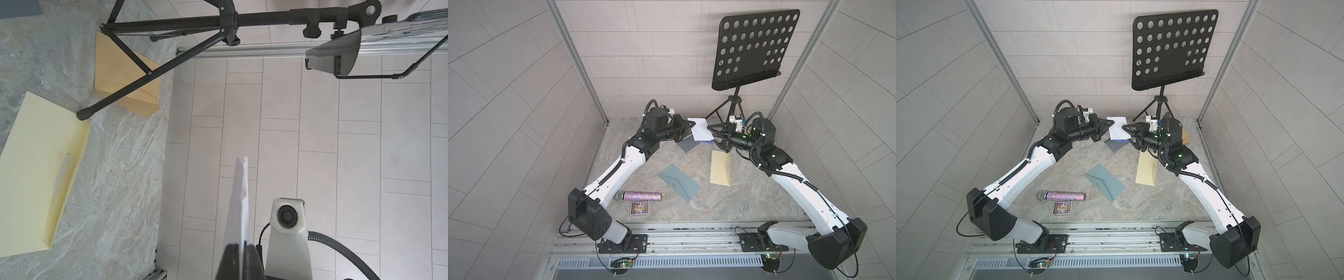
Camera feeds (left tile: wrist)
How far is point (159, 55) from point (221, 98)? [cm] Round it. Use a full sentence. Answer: The segment joining point (159, 55) and point (221, 98) has a length of 23cm.
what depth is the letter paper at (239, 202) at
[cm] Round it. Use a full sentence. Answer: From the viewpoint of this photo, the letter paper at (239, 202) is 10cm away.
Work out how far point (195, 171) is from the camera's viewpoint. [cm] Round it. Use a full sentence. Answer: Point (195, 171) is at a depth of 75cm.
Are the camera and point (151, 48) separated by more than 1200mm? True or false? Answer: false
